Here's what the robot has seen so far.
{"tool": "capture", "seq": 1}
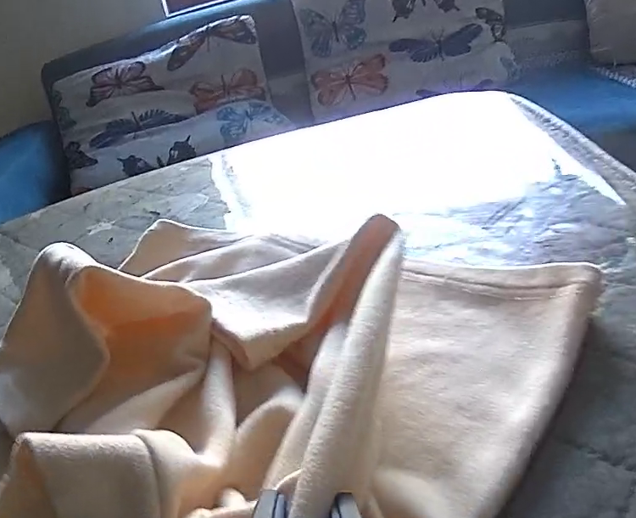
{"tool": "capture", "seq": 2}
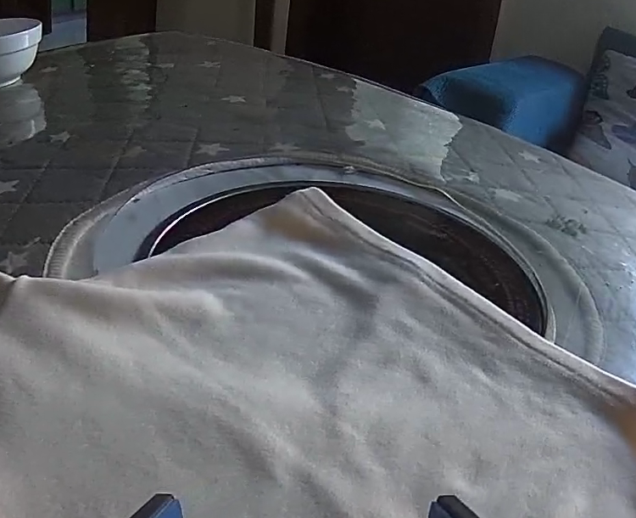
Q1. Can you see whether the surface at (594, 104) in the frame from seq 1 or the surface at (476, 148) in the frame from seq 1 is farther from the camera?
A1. the surface at (594, 104) in the frame from seq 1

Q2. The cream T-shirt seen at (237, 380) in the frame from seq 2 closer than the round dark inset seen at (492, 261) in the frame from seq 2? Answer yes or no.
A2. yes

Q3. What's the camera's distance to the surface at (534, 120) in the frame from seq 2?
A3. ~137.6 centimeters

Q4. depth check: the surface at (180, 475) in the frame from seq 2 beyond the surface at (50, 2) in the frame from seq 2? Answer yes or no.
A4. no

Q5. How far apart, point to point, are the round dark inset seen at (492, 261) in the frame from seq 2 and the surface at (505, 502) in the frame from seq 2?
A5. ~20.3 centimeters

